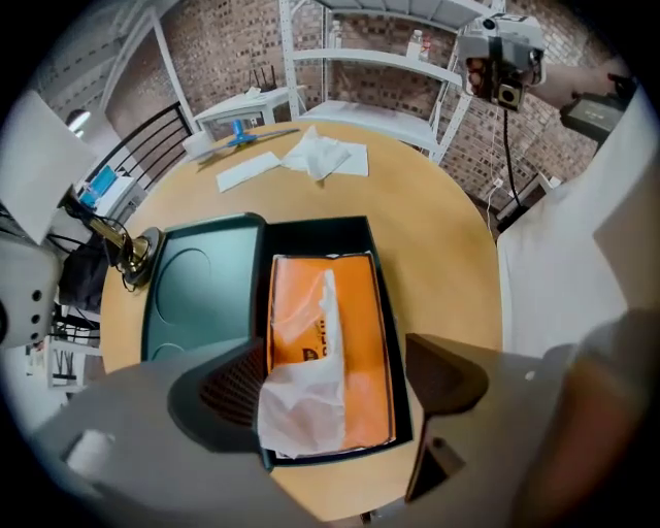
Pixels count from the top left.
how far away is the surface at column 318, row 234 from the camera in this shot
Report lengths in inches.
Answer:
8.0 inches
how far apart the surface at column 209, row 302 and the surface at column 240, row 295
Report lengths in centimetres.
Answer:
3.6 centimetres
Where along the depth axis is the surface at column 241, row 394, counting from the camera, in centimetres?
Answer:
5.3 centimetres
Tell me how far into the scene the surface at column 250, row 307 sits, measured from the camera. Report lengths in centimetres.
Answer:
12.4 centimetres
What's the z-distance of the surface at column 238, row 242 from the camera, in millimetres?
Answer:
149 millimetres
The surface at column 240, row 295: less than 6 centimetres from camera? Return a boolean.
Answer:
false
